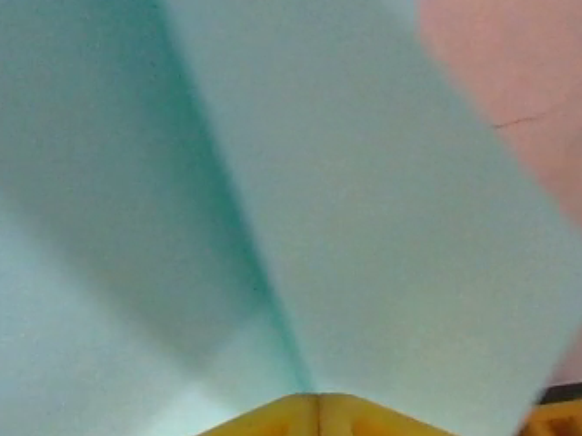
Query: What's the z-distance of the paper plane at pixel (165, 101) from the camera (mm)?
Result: 98
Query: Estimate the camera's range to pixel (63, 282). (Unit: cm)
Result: 9.4
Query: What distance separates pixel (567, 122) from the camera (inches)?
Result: 7.1
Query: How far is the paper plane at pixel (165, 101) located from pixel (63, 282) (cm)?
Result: 2.9
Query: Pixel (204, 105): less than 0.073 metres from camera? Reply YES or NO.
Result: NO
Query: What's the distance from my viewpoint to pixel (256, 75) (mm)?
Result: 107
